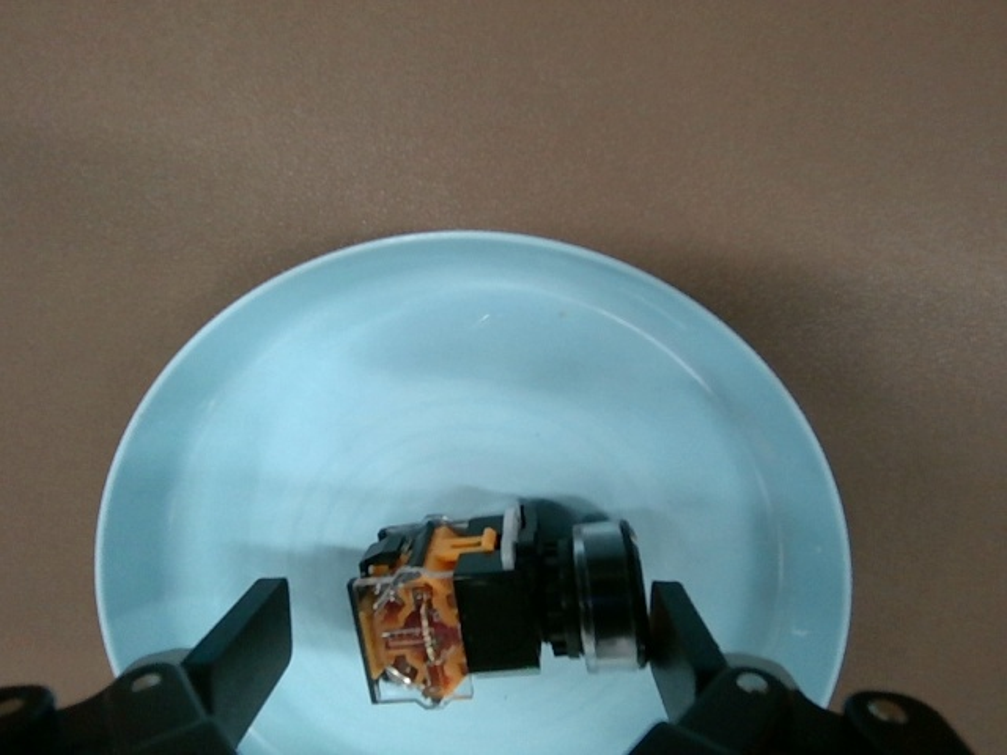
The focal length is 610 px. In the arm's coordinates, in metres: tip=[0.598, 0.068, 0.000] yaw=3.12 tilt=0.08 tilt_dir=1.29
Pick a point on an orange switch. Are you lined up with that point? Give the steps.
Orange switch: at (496, 607)
Where the gripper would land: (470, 614)
Gap right in the picture: about 0.009 m
Gap up in the picture: about 0.016 m
Picture right, in the arm's axes = (cos(yaw), sin(yaw)) = (cos(3.12), sin(3.12)) = (-1.000, 0.022)
Picture up, in the arm's axes = (-sin(yaw), cos(yaw)) = (-0.022, -1.000)
Move = gap right * picture right + gap up * picture up = 0.009 * (-1.000, 0.022) + 0.016 * (-0.022, -1.000) = (-0.009, -0.016) m
Target = tip + move = (0.598, 0.068) + (-0.009, -0.016) = (0.589, 0.052) m
Length of the move = sqrt((-0.009)^2 + (-0.016)^2) = 0.018 m
Lined up (within 0.02 m)? 0.018 < 0.02, so yes
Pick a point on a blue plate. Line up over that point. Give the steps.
Blue plate: at (472, 315)
Where the gripper would land: (470, 614)
Gap right in the picture: about 0.003 m
Gap up in the picture: about 0.080 m
Picture right, in the arm's axes = (cos(yaw), sin(yaw)) = (cos(3.12), sin(3.12)) = (-1.000, 0.022)
Picture up, in the arm's axes = (-sin(yaw), cos(yaw)) = (-0.022, -1.000)
Move = gap right * picture right + gap up * picture up = 0.003 * (-1.000, 0.022) + 0.080 * (-0.022, -1.000) = (-0.005, -0.080) m
Target = tip + move = (0.598, 0.068) + (-0.005, -0.080) = (0.593, -0.012) m
Length of the move = sqrt((-0.005)^2 + (-0.080)^2) = 0.080 m
Lined up to begin with (within 0.02 m)? 0.080 >= 0.02, so no
